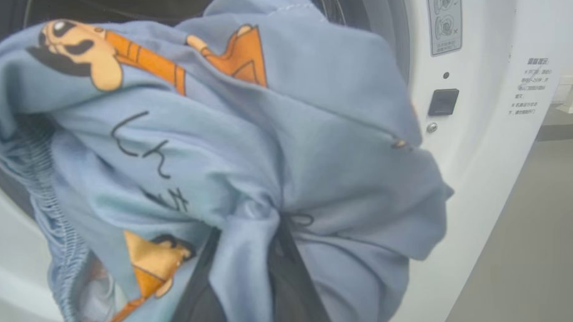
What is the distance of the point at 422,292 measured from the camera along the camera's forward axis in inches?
13.82

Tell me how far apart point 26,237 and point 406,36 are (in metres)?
0.331

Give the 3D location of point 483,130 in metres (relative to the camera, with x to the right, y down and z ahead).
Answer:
(0.159, -0.025, 0.259)

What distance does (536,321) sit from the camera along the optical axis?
0.558m

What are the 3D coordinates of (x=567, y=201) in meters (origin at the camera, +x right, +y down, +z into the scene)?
(0.773, 0.113, 0.882)

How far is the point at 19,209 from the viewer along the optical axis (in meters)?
0.213

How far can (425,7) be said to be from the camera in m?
0.211

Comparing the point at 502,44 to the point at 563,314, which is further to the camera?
the point at 563,314

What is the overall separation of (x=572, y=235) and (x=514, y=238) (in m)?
0.146

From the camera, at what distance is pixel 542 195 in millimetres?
909

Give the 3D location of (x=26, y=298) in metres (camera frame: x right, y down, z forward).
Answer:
(-0.229, 0.122, 0.243)

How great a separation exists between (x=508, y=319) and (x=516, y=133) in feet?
1.543

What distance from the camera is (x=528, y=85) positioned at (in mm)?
243

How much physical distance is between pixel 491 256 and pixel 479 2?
2.140 ft

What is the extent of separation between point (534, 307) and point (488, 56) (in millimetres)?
581

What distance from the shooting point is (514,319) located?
0.562 metres

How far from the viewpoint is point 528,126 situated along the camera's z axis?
0.265m

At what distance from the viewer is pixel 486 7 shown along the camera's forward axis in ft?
0.715

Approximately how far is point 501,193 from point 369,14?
0.214 m
